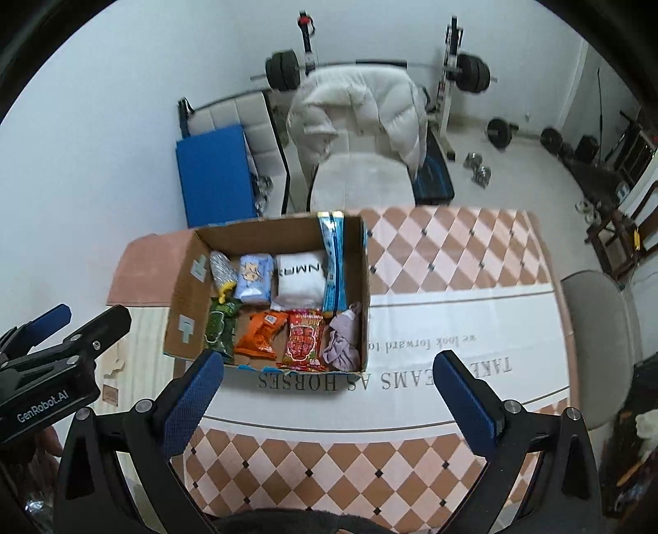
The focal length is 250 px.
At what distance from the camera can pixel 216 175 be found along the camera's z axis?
88.3cm

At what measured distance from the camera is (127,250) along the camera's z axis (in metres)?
0.611

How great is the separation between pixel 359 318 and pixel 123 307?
1.113ft

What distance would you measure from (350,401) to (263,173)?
102.9 cm

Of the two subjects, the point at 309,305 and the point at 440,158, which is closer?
the point at 309,305

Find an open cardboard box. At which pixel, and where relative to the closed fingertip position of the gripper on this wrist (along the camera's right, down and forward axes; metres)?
(185, 296), offset (-0.271, -0.002, 0.296)

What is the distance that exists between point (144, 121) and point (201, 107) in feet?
0.923

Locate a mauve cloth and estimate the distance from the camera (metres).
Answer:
(344, 343), 0.384 metres

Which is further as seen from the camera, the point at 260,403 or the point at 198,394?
the point at 260,403

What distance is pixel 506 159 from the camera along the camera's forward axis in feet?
5.184

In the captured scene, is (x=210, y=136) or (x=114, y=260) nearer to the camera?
(x=114, y=260)

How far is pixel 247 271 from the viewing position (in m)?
0.471

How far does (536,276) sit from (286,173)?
104.5 cm

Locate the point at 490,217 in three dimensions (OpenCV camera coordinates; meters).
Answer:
(0.393, -0.148, 0.509)

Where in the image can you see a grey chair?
(596, 341)

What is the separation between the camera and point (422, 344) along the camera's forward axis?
1.363 feet

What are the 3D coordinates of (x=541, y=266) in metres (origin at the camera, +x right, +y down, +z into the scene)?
(0.505, -0.028, 0.438)

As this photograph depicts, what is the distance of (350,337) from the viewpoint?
38.6 cm

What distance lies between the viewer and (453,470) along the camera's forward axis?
303 millimetres

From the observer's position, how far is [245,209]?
36.64 inches

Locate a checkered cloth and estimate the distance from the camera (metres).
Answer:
(411, 452), 0.334 metres
